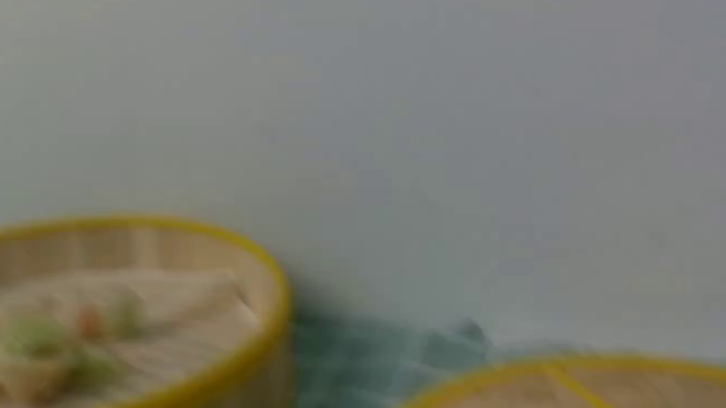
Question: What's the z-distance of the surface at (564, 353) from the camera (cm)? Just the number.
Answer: 62

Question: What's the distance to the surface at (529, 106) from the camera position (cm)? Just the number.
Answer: 57

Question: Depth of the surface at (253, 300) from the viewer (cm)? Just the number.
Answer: 57

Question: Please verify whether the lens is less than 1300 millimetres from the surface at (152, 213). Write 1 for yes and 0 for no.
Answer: 1

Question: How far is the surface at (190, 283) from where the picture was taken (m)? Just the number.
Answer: 0.61

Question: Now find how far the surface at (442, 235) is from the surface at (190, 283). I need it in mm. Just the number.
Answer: 157

